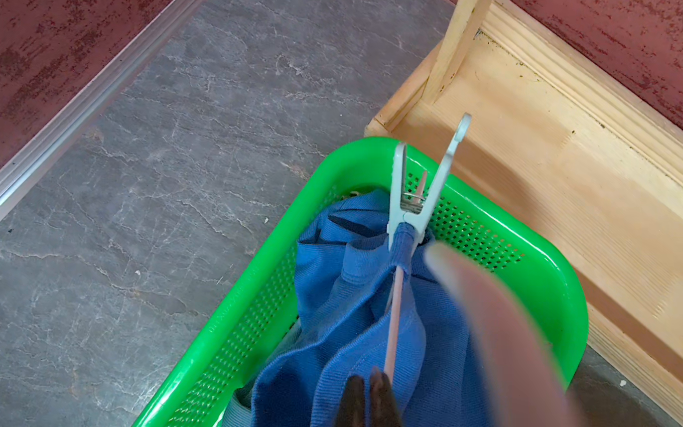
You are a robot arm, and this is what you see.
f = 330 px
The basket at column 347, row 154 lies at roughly 30.3 cm from the camera.
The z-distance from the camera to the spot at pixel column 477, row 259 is 35.3 cm.
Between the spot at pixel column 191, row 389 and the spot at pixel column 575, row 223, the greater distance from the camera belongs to the spot at pixel column 575, row 223.
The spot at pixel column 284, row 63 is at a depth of 43.1 cm.
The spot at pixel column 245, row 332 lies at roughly 30.2 cm from the camera.
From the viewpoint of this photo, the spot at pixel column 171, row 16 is 47.8 cm away.
